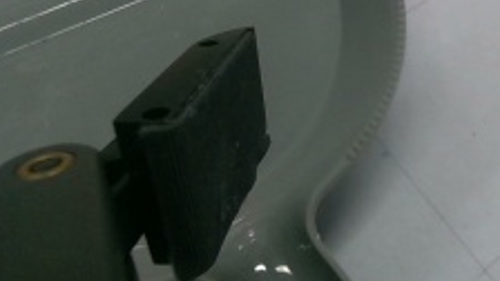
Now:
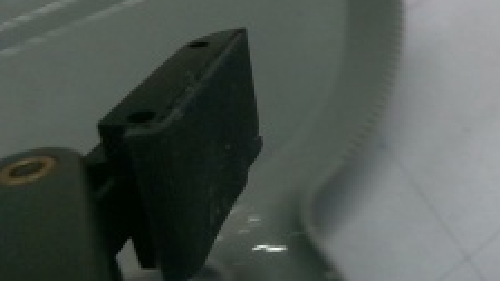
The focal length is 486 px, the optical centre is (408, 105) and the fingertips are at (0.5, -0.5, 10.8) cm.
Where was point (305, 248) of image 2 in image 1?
[312, 262]
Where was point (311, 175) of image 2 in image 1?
[313, 184]
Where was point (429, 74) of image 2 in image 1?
[432, 77]
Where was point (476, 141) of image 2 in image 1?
[484, 145]
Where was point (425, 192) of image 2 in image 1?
[434, 201]
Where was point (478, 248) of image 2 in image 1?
[495, 259]
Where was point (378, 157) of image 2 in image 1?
[381, 165]
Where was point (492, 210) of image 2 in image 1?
out of view
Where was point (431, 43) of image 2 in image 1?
[432, 45]
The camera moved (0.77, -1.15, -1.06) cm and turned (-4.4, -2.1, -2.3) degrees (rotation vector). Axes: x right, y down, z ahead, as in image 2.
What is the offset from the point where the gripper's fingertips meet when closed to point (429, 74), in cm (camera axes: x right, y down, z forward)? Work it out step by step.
Match in image 1: (432, 77)
Lens distortion: small
Without the rotation = (432, 77) rotated by (4.4, 2.1, 2.3) degrees = (452, 41)
Parallax in y = 41 - 74 = -33 px
Pixels from centre = 41 - 105 = -64 px
Depth = (focal length * move down - pixels from centre * move ahead) / parallax = (486 * (-1.15) - (-64) * (-1.06)) / (-33) = (-558.9 - 67.84) / (-33) = -626.74 / (-33) = 19.0 cm
Right of the camera = (x - centre x) * depth / focal length = (429 - 408) * 19.0 / 486 = 0.8 cm
Down from the camera = (y - centre y) * depth / focal length = (74 - 105) * 19.0 / 486 = -1.2 cm
From the fingertips = (right, down, depth) - fingertips = (0.8, -1.2, 19.0) - (0.5, -0.5, 10.8) = (0.3, -0.7, 8.2) cm
Between the fingers? no
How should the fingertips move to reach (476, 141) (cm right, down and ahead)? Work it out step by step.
Match in image 1: (484, 145)
Lens distortion: small
Without the rotation = (484, 145) rotated by (4.4, 2.1, 2.3) degrees = (501, 111)
Parallax in y = 111 - 141 = -30 px
Pixels from centre = 111 - 105 = 6 px
Depth = (focal length * move down - pixels from centre * move ahead) / parallax = (486 * (-1.15) - 6 * (-1.06)) / (-30) = (-558.9 - (-6.36)) / (-30) = -552.54 / (-30) = 18.4 cm
Right of the camera = (x - centre x) * depth / focal length = (476 - 408) * 18.4 / 486 = 2.6 cm
Down from the camera = (y - centre y) * depth / focal length = (141 - 105) * 18.4 / 486 = 1.4 cm
From the fingertips = (right, down, depth) - fingertips = (2.6, 1.4, 18.4) - (0.5, -0.5, 10.8) = (2.1, 1.9, 7.6) cm
Between the fingers? no
